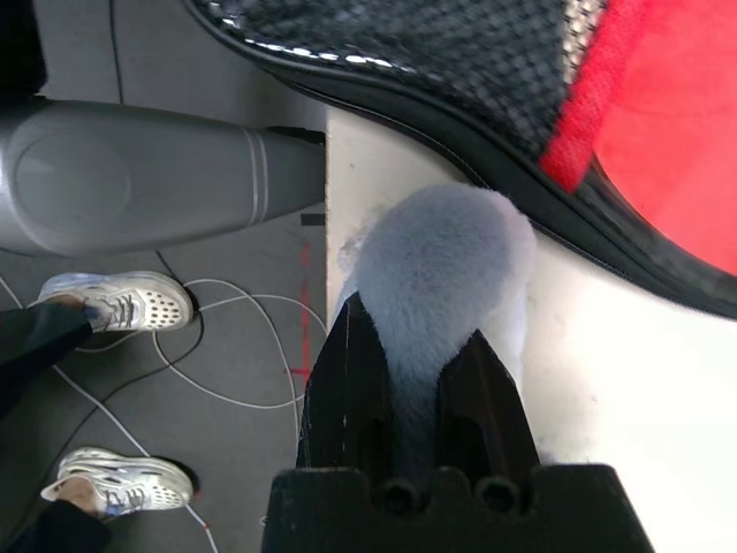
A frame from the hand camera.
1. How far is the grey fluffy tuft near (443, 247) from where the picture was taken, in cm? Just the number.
10.5
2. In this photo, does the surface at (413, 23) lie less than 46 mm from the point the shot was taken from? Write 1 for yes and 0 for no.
0
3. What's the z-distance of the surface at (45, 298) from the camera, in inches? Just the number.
33.0
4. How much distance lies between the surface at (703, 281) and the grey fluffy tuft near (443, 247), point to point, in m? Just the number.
0.090
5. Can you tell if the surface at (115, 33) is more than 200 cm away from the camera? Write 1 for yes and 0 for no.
0
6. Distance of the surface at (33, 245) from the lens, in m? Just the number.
0.241
